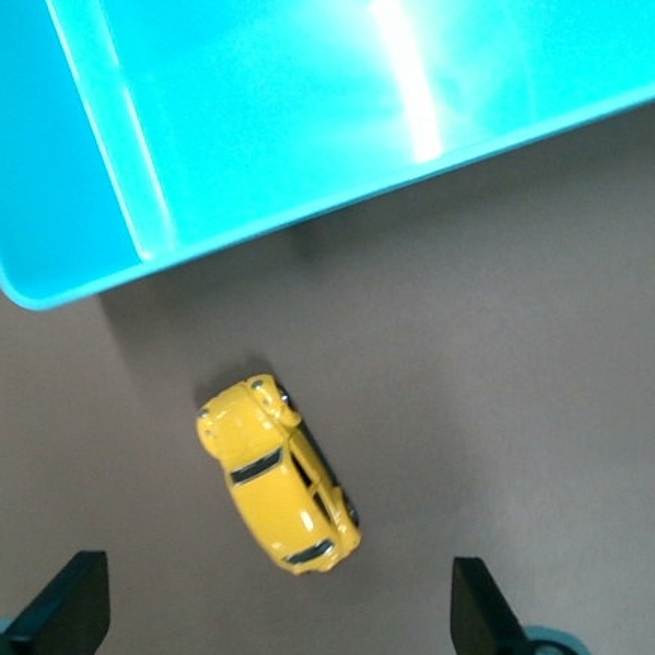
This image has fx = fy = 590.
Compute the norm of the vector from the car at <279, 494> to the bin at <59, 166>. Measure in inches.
Estimated: 6.9 inches.

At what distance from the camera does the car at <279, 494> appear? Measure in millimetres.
274 millimetres.

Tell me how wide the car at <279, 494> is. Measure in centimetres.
About 4.9 centimetres, judging by the image.

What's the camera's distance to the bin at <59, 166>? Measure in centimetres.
That's 24.8 centimetres.

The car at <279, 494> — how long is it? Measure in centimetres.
That's around 10.4 centimetres.

